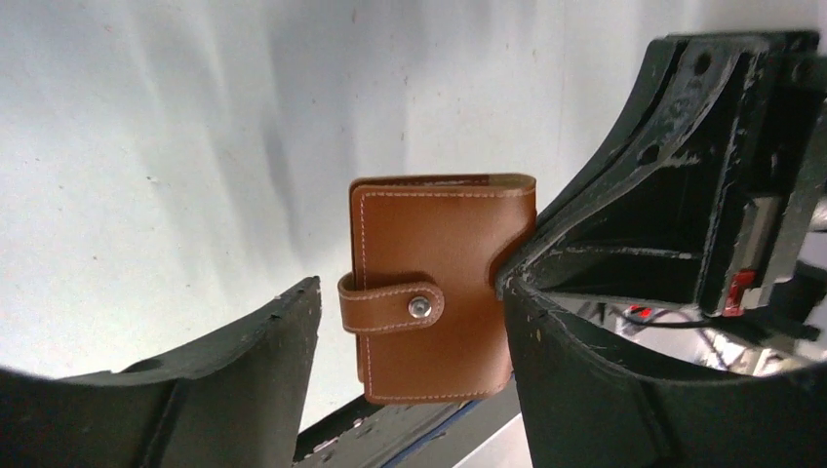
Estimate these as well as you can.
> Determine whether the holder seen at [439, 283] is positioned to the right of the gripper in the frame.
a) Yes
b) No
a
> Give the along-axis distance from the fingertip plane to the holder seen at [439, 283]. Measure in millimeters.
16mm
